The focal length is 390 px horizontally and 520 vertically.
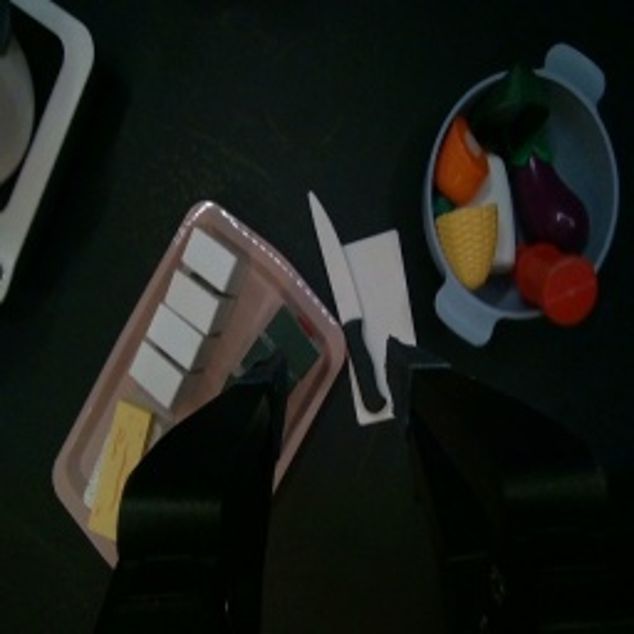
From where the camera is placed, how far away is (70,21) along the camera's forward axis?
278 mm

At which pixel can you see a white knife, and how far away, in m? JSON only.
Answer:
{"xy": [340, 281], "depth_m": 0.296}

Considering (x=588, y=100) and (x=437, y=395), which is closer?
(x=437, y=395)

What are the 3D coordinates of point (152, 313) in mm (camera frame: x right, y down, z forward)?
(-129, -7, 304)

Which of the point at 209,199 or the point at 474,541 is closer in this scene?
the point at 474,541

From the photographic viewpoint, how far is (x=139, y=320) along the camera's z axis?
302 mm

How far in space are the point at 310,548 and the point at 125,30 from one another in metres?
0.340

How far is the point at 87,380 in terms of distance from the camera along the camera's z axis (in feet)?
1.018

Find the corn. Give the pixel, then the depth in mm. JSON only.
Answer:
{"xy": [471, 241], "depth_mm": 234}

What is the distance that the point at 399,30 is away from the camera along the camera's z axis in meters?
0.297

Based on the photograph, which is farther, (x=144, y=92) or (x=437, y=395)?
(x=144, y=92)

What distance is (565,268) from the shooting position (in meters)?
0.218

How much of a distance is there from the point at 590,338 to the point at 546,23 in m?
0.181

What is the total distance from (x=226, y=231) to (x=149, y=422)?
119mm

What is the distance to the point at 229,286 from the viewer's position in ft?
0.891

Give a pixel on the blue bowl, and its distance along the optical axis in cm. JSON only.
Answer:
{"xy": [575, 102], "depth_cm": 24.4}

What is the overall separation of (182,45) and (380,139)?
0.166 meters

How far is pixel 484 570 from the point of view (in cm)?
8.3

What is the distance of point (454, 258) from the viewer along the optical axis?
9.56 inches

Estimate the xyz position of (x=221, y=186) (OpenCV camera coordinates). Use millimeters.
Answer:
(-75, -81, 304)
